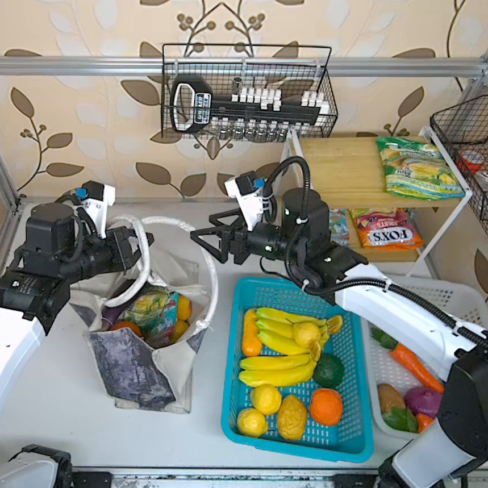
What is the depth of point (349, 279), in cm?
58.3
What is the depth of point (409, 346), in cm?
52.1
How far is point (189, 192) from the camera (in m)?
1.251
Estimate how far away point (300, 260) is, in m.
0.639
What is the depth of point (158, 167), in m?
1.180
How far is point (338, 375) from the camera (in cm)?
84.4
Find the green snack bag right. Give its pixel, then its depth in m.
(412, 168), 0.774 m
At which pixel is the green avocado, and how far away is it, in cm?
(329, 370), 84.2 cm
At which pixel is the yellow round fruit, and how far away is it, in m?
(251, 423), 0.789 m
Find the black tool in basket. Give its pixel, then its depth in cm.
(194, 107), 85.3 cm
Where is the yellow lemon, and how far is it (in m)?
(267, 399), 0.819 m
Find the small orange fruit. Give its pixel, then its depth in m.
(252, 345), 0.898 m
